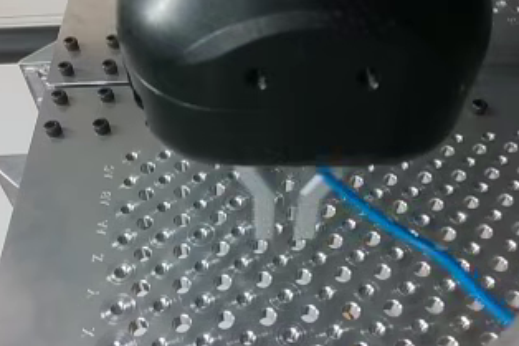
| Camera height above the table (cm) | 22 |
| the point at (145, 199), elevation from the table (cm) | 0 |
